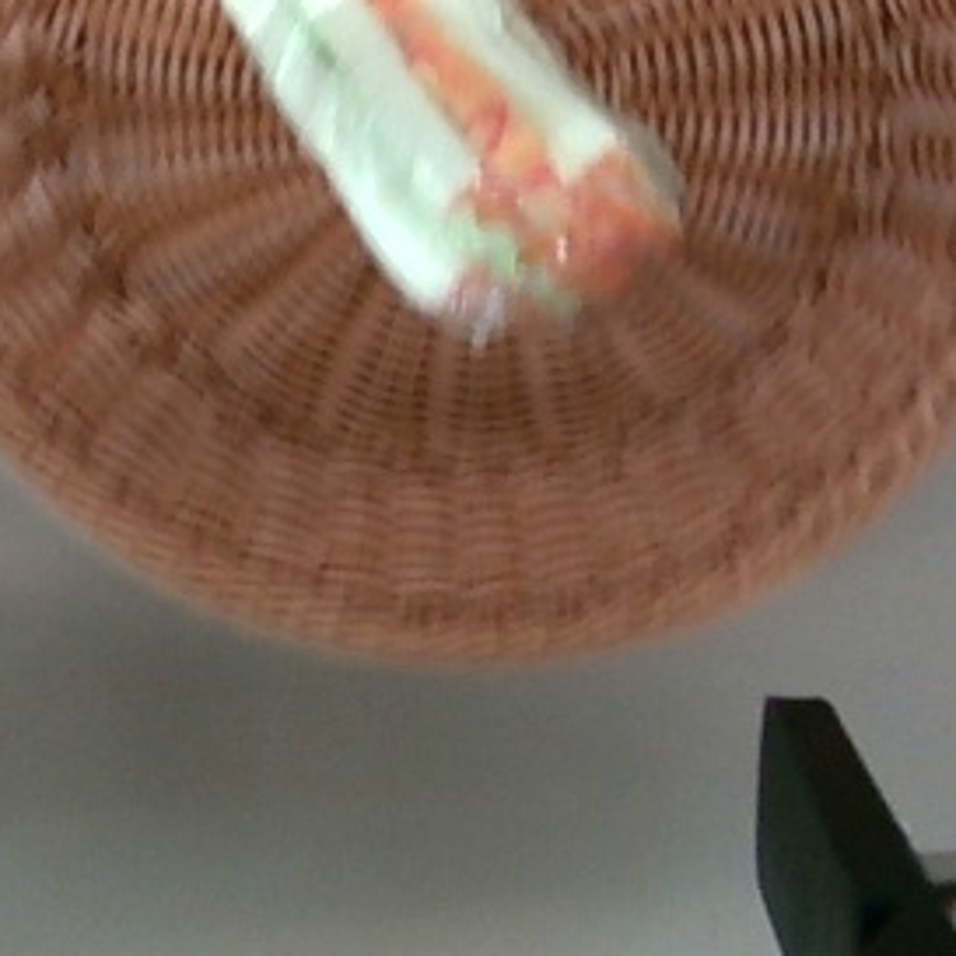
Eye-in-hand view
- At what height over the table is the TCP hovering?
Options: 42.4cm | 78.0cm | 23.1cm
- 23.1cm
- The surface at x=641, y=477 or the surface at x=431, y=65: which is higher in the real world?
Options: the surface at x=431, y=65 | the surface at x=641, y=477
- the surface at x=431, y=65
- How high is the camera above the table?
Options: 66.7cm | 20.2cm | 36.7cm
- 36.7cm
